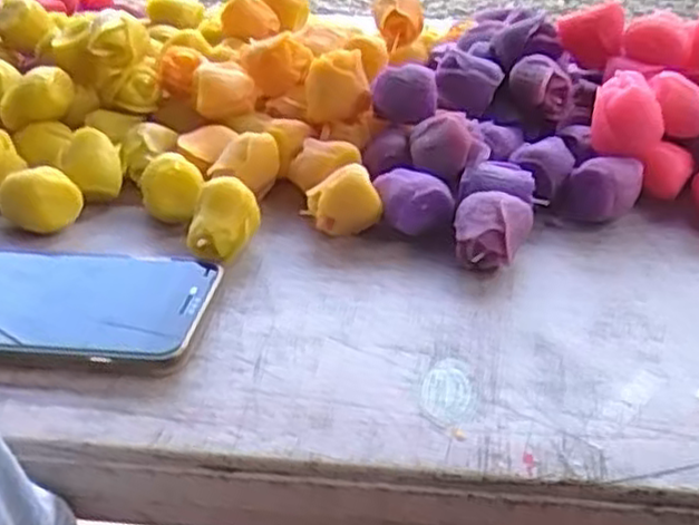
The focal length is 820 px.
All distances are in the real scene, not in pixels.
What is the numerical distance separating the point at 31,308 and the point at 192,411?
0.109m

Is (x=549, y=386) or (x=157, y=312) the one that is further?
(x=157, y=312)

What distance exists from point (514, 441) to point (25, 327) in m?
0.235

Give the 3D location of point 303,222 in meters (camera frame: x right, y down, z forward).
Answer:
(-0.026, -0.023, 0.471)

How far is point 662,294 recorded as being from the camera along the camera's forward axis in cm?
40.8

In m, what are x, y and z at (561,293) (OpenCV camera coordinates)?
(0.108, 0.016, 0.413)

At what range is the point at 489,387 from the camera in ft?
1.176

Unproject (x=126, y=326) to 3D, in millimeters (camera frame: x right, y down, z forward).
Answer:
(-103, 29, 387)

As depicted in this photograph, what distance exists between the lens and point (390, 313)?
406mm

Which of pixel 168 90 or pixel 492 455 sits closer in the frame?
pixel 492 455

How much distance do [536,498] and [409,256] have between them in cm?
16.2

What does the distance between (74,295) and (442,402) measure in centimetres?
18.8

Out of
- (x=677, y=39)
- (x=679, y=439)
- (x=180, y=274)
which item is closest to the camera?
(x=679, y=439)

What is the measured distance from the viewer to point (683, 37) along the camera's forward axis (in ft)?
1.680

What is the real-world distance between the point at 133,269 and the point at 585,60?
1.077 feet

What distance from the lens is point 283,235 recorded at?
469 mm

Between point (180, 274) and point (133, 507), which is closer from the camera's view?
point (133, 507)

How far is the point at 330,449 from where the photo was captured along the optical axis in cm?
33.8

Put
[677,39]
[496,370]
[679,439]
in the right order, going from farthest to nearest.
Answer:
[677,39] > [496,370] > [679,439]

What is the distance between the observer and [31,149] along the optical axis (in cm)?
51.9

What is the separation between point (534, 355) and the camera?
14.79 inches

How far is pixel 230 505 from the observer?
0.348 m

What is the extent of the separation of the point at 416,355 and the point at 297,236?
0.121 meters
